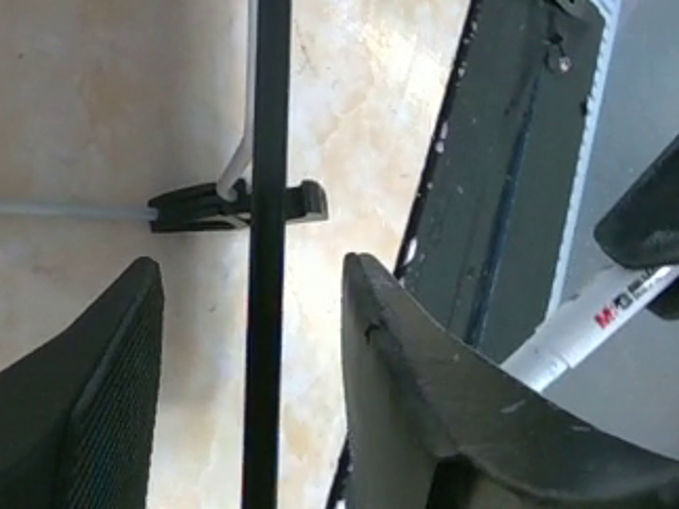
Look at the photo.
the surface at (612, 245) or the surface at (59, 152) in front:
The surface at (612, 245).
the surface at (225, 15) distance from lens:
36.8 cm.
more distant of the surface at (13, 486) / the surface at (7, 139):
The surface at (7, 139).
3D distance between the surface at (7, 139) and the surface at (13, 486):
26.5 cm.
Distance (the surface at (192, 17), the surface at (59, 152)):
8.3 cm.
the surface at (204, 190) → the surface at (612, 245) length:
18.2 cm.
